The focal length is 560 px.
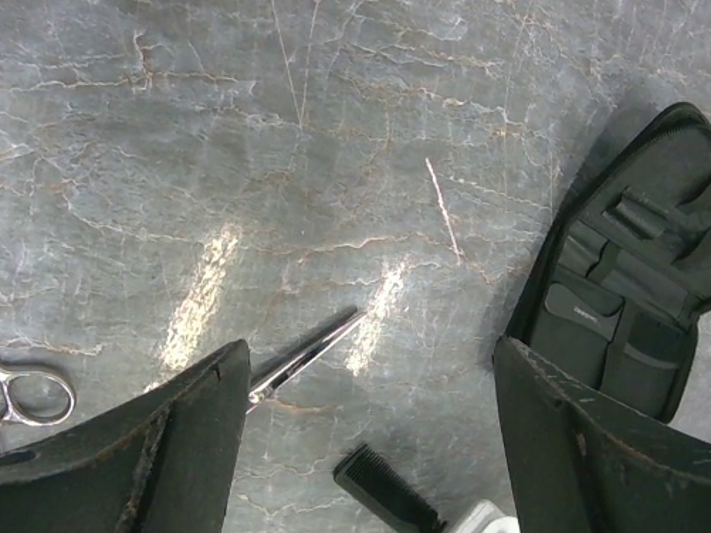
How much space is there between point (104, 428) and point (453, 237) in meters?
0.259

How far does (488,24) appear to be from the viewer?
0.967ft

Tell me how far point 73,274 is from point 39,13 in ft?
0.322

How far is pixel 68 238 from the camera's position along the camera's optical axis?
0.228 m

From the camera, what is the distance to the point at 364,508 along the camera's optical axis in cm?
35.1

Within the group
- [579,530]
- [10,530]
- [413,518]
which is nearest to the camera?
[10,530]

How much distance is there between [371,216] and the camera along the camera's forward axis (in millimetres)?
293

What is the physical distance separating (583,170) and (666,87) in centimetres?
9.1

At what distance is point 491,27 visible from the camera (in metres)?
0.296

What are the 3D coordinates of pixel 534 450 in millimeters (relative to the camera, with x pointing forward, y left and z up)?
(108, -36, -37)

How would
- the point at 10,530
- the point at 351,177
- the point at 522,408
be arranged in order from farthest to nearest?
the point at 351,177 → the point at 522,408 → the point at 10,530

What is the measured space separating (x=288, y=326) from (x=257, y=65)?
126 millimetres

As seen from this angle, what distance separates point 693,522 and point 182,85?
0.230 metres

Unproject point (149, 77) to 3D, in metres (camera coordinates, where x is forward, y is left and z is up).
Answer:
(0.226, 0.082, 0.076)

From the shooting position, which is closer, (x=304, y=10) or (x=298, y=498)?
(x=304, y=10)

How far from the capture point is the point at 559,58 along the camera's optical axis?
1.066ft

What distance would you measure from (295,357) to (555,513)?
209mm

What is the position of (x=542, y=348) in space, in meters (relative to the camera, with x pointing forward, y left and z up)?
(0.370, -0.127, -0.055)

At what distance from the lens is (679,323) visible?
45.4 centimetres

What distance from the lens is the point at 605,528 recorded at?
7.5 centimetres

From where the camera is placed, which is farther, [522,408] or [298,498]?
[298,498]

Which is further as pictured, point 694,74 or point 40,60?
point 694,74

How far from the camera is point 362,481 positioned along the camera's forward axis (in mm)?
340
